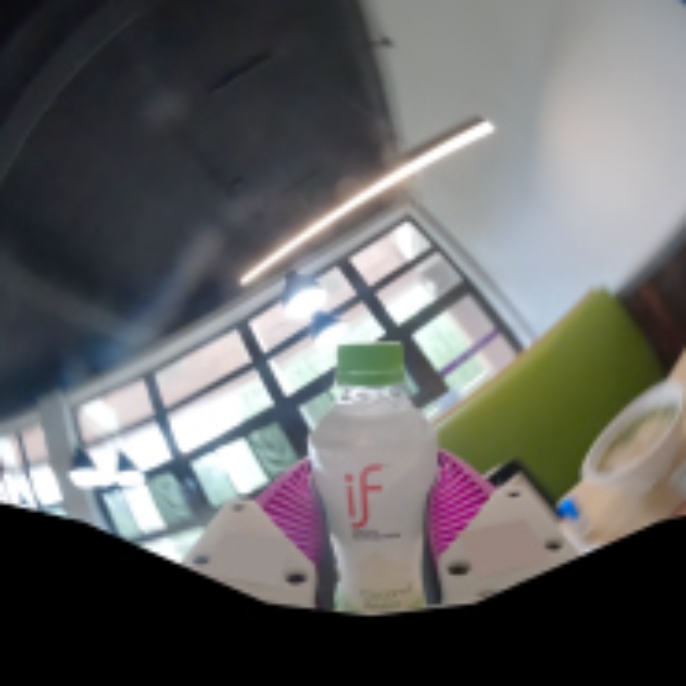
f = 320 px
farther object (the spot at (457, 257) | the spot at (558, 157))	The spot at (457, 257).
the spot at (532, 198) camera range	5 ft.
closer one (the spot at (580, 391), the spot at (176, 417))	The spot at (580, 391).
the spot at (272, 361) depth (from camera)	11 ft.
measured distance the spot at (532, 198) to the spot at (457, 257)	6 ft.
d(the spot at (176, 417), the spot at (498, 309))	12 ft.
distance camera to the spot at (498, 309)	10 ft.
